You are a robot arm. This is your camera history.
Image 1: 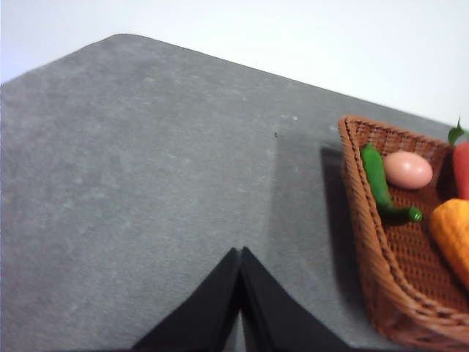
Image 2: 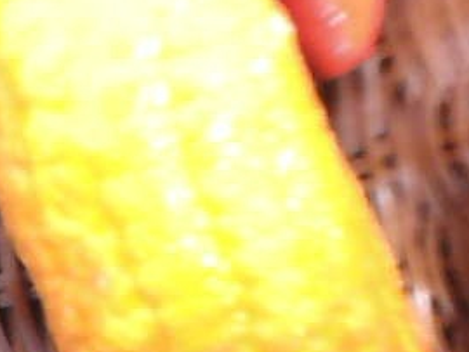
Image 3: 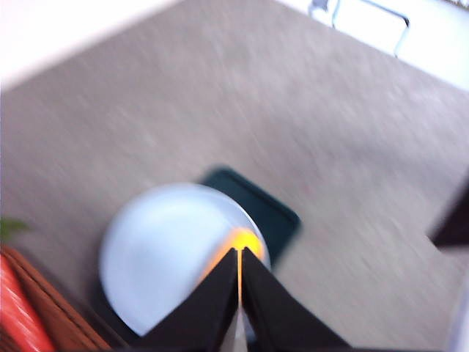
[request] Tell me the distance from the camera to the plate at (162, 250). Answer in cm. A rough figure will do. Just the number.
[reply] 46
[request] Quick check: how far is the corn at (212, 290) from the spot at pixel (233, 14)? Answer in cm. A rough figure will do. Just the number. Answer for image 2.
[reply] 3
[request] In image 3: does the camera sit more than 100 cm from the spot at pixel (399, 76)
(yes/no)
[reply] No.
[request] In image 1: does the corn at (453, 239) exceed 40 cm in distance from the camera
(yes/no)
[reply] No.
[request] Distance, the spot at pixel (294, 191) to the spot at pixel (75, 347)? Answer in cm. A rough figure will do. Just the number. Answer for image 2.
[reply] 3
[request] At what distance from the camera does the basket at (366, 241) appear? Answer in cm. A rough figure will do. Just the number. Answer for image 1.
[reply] 24
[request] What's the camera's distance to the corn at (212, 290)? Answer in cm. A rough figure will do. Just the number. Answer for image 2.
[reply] 9
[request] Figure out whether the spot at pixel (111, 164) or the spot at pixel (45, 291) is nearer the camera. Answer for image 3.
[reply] spot at pixel (45, 291)
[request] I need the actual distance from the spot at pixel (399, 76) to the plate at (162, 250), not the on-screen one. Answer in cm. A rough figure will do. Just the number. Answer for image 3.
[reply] 66
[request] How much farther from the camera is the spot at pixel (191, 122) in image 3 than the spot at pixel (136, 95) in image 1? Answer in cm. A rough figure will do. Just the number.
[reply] 14
